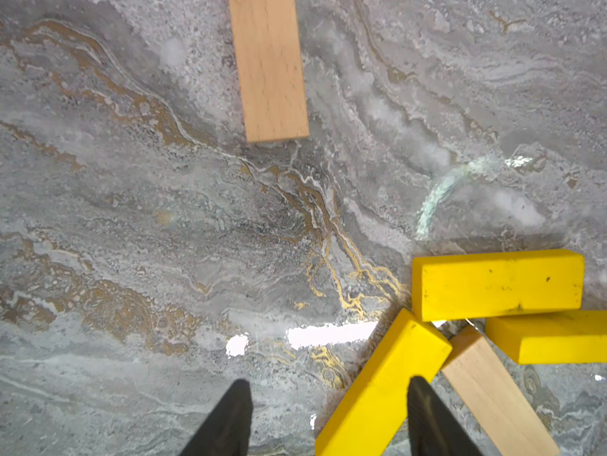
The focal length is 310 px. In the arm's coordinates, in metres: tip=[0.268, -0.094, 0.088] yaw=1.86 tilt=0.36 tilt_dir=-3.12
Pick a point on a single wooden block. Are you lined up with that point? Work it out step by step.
Single wooden block: pixel (267, 37)
Where the gripper would land: (316, 295)
Offset right in the picture ≈ -0.022 m
Offset up in the picture ≈ 0.119 m
Picture right, in the arm's axes = (cos(yaw), sin(yaw)) = (cos(1.86), sin(1.86)) = (-0.285, 0.958)
Picture up, in the arm's axes = (-sin(yaw), cos(yaw)) = (-0.958, -0.285)
Move = offset right × picture right + offset up × picture up = -0.022 × (-0.285, 0.958) + 0.119 × (-0.958, -0.285) = (-0.108, -0.055) m
Target = tip + move = (0.268, -0.094) + (-0.108, -0.055) = (0.160, -0.149) m
Length of the move = √((-0.108)² + (-0.055)²) = 0.121 m
Lined up (within 0.02 m)? 0.121 ≥ 0.02, so no
